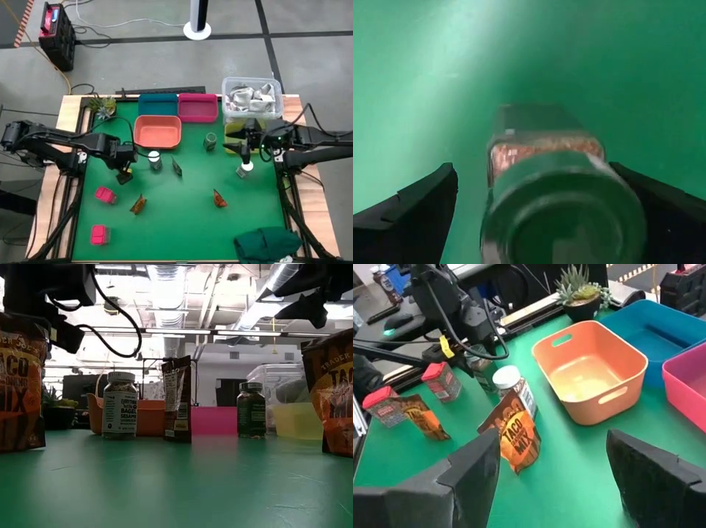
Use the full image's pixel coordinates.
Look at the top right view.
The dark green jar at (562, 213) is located 47 mm from the end effector's fingertips.
